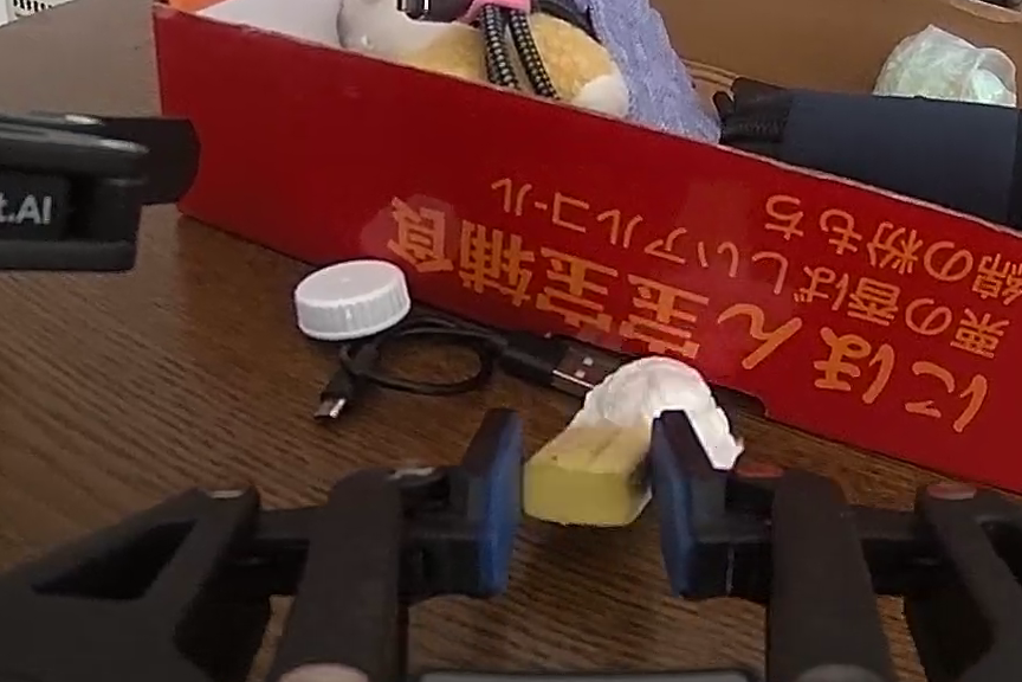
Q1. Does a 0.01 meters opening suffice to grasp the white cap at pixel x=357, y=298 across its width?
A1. no

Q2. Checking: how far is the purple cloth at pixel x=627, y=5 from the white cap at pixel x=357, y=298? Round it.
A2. around 16 centimeters

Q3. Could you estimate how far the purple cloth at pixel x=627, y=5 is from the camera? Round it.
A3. around 32 centimeters

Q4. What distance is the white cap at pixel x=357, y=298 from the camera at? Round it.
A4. around 21 centimeters

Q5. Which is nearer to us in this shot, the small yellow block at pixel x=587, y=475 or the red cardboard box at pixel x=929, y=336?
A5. the small yellow block

